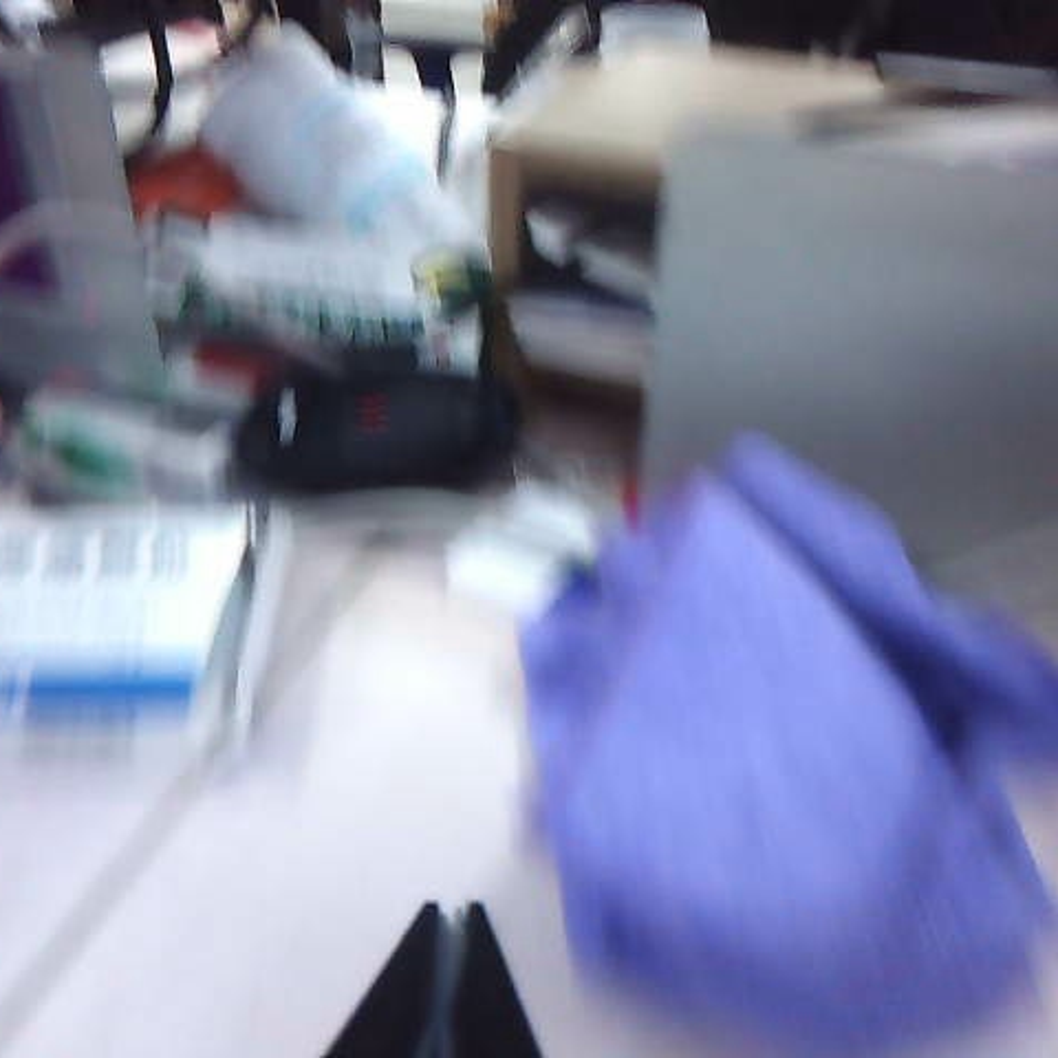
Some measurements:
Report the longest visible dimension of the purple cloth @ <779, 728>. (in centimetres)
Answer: 17.2
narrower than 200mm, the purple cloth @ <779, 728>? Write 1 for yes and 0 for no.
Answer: 1
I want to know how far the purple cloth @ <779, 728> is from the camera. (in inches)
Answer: 9.4
